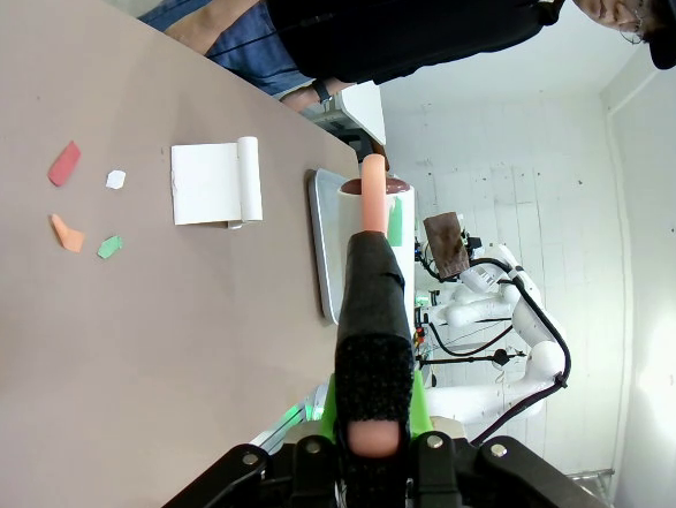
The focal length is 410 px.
Tell me the distance between the table at (146, 361) and the lint roller at (370, 279). I need it in meters.
~0.40 metres
Tell me the distance between pixel (645, 5) and pixel (469, 171). I need it in meters.
~3.28 metres
Tell me the distance between pixel (263, 313) and pixel (539, 265). I need it in meters.
~3.39 metres
Tell me the distance between pixel (458, 164) and pixel (460, 184). I need it in meters.
~0.20 metres
Tell me whether the lint roller at (370, 279) is closer to the camera than the table at (146, 361).
yes
how far past pixel (645, 5) is pixel (666, 217), depth-wise
I need it in meters.
1.89 metres.
